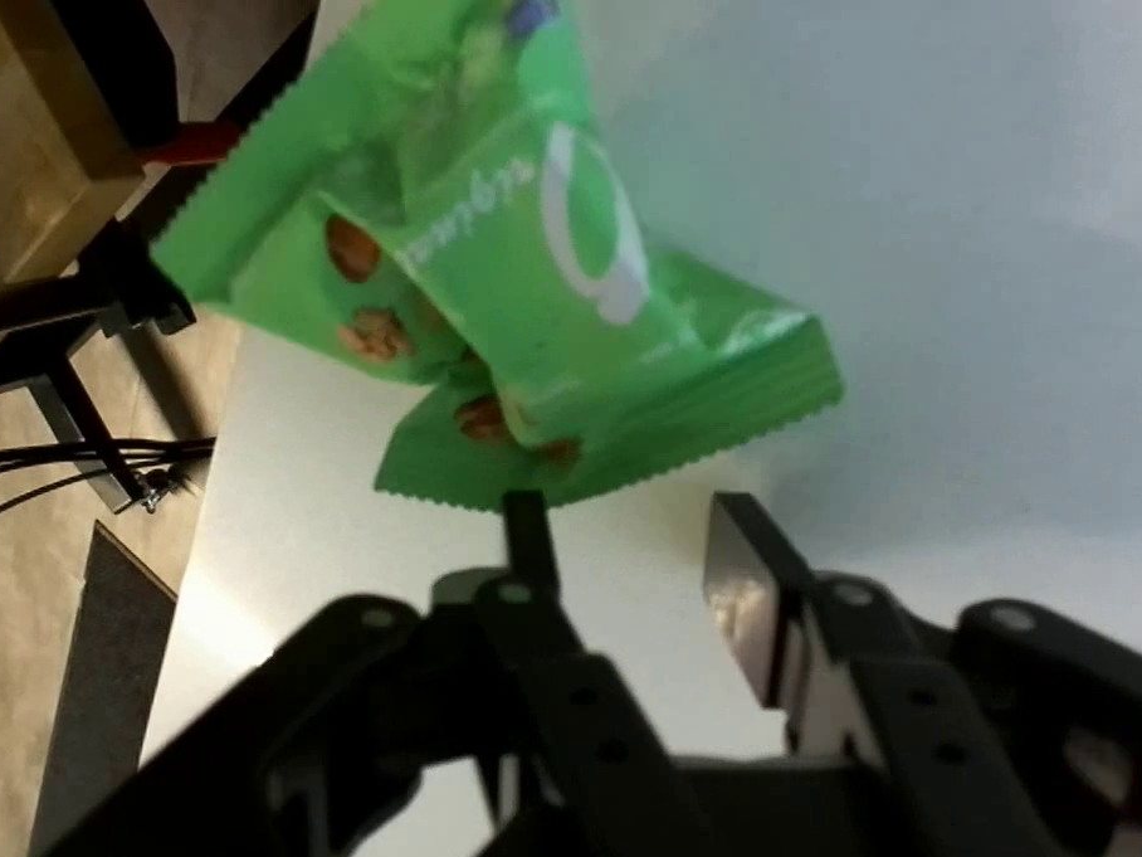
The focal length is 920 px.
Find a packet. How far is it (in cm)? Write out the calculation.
Location: (512, 291)
Edges: (307, 70), (641, 481)
Size in pixels = sqrt((641 - 307)^2 + (481 - 70)^2) = 530 px
Actual size: about 8.7 cm
Distance = focal length * actual size / size in pixels = 920 * 8.7 / 530 = 15.1 cm
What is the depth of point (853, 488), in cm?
16.0
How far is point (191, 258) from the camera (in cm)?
17.1
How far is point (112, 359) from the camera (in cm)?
171.7
